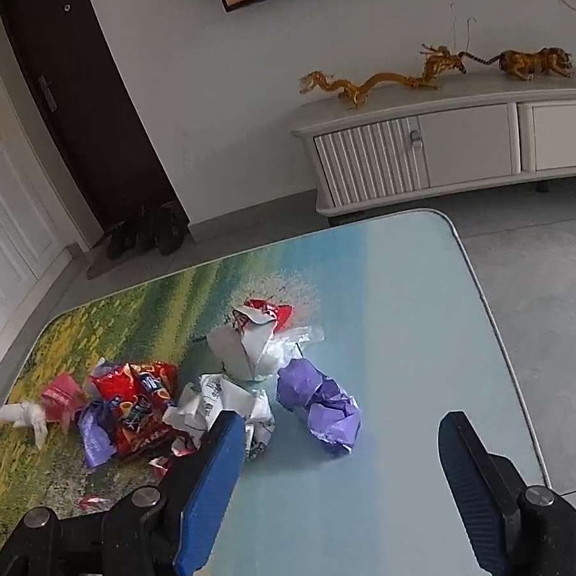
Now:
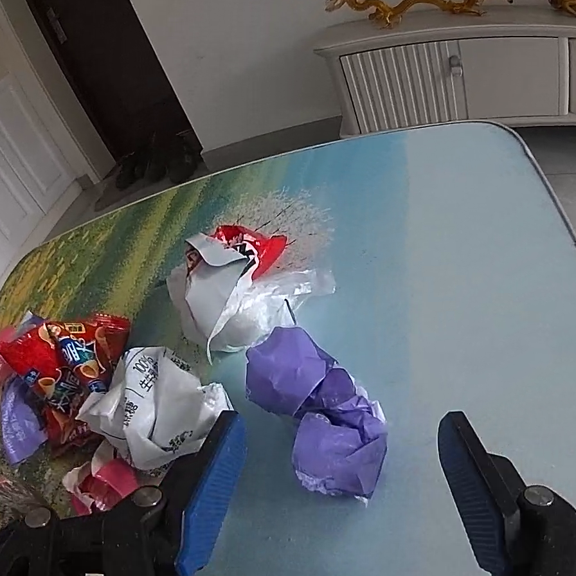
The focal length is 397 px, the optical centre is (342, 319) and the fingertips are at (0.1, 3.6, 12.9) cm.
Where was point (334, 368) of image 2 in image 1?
[327, 379]
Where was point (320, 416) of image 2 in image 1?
[321, 406]
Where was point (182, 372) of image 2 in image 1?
[237, 386]
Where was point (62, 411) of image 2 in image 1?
[131, 429]
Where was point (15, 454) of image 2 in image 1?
[95, 462]
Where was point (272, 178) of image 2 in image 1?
[272, 262]
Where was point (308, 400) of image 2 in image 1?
[314, 396]
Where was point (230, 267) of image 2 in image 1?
[267, 324]
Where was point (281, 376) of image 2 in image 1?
[299, 383]
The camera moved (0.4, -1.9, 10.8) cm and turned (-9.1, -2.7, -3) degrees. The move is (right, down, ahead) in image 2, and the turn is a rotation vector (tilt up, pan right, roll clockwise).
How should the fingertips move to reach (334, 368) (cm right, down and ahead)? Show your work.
Same point in image 1: (327, 379)
Lens distortion: small
Without the rotation = (327, 379) rotated by (9.1, 2.7, 3) degrees = (344, 315)
Parallax in y = 315 - 368 = -53 px
Pixels from centre = 315 - 319 = -4 px
Depth = (focal length · move down - pixels from centre · move ahead) / parallax = (397 · (-1.9) - (-4) · 10.8) / (-53) = (-754.3 - (-43.2)) / (-53) = -711.1 / (-53) = 13.4 cm
Right of the camera = (x - centre x) · depth / focal length = (334 - 342) · 13.4 / 397 = -0.3 cm
Down from the camera = (y - centre y) · depth / focal length = (368 - 319) · 13.4 / 397 = 1.7 cm
From the fingertips = (right, down, depth) - fingertips = (-0.3, 1.7, 13.4) - (0.1, 3.6, 12.9) = (-0.4, -1.9, 0.5) cm
If I closed now, would that point be between the fingertips? maybe
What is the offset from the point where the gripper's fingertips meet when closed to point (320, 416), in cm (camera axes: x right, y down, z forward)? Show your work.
Same point in image 1: (321, 406)
Lens distortion: small
Without the rotation = (321, 406) rotated by (9.1, 2.7, 3) degrees = (337, 341)
Parallax in y = 341 - 416 = -75 px
Pixels from centre = 341 - 319 = 22 px
Depth = (focal length · move down - pixels from centre · move ahead) / parallax = (397 · (-1.9) - 22 · 10.8) / (-75) = (-754.3 - 237.6) / (-75) = -991.9 / (-75) = 13.2 cm
Right of the camera = (x - centre x) · depth / focal length = (320 - 342) · 13.2 / 397 = -0.7 cm
Down from the camera = (y - centre y) · depth / focal length = (416 - 319) · 13.2 / 397 = 3.2 cm
From the fingertips = (right, down, depth) - fingertips = (-0.7, 3.2, 13.2) - (0.1, 3.6, 12.9) = (-0.8, -0.4, 0.3) cm
If I closed now, would that point be between the fingertips? yes
